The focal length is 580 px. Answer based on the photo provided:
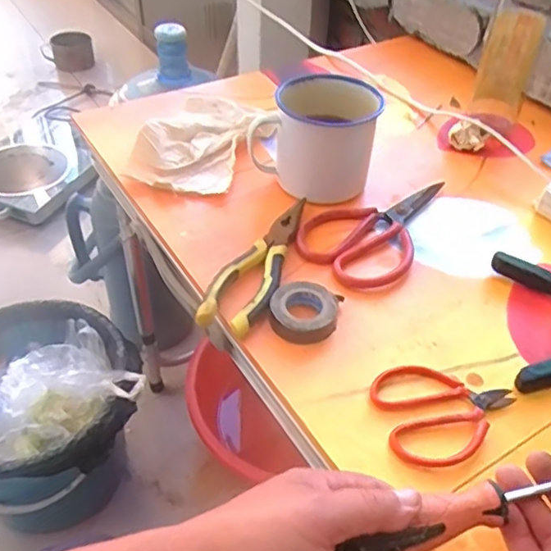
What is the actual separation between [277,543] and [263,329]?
0.21 m

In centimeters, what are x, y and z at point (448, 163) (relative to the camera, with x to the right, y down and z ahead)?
(19.8, -12.8, 66.9)

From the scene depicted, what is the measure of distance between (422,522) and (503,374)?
0.17 metres

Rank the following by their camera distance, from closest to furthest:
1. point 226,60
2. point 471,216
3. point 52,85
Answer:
1. point 471,216
2. point 226,60
3. point 52,85

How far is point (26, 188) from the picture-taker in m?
1.39

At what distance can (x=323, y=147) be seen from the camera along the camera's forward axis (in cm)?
55.8

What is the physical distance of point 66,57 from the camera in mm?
1744

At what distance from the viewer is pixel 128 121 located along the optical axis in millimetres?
684

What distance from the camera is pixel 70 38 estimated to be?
171.9 cm

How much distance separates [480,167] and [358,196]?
155mm

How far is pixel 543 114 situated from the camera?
2.411ft

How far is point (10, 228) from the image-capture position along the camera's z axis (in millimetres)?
1368

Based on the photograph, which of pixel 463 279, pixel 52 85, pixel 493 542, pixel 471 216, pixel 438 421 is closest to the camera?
pixel 493 542

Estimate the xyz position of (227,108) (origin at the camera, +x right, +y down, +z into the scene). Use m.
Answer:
(-0.057, -0.199, 0.698)

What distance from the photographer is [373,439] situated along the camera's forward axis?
16.10 inches

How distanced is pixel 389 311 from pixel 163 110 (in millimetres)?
378

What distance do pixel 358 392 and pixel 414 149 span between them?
1.172ft

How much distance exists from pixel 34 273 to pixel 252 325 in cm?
95.0

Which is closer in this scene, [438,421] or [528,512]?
[528,512]

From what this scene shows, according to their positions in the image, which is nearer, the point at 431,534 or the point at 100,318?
the point at 431,534

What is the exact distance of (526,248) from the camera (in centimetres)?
56.6

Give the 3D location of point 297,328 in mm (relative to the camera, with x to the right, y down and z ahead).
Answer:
(17, 42, 460)

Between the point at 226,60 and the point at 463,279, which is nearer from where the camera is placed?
the point at 463,279
